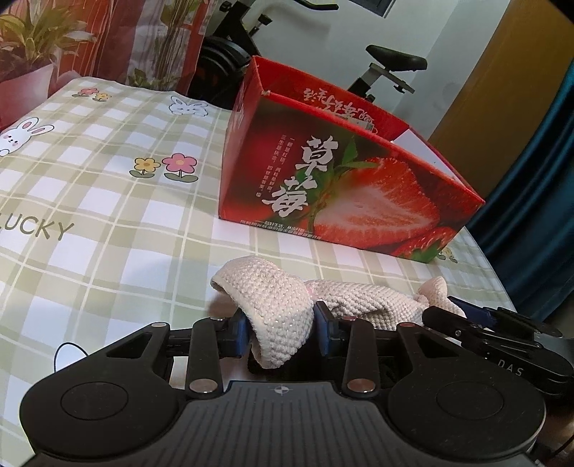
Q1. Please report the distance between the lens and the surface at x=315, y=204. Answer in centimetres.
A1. 25.2 centimetres

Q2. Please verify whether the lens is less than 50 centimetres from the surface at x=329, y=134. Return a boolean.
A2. true

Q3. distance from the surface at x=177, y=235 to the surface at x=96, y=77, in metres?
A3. 0.553 metres

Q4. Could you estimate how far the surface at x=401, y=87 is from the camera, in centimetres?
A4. 87.2 centimetres

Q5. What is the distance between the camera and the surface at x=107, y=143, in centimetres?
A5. 26.3 centimetres

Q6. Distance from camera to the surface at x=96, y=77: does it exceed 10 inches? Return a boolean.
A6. true

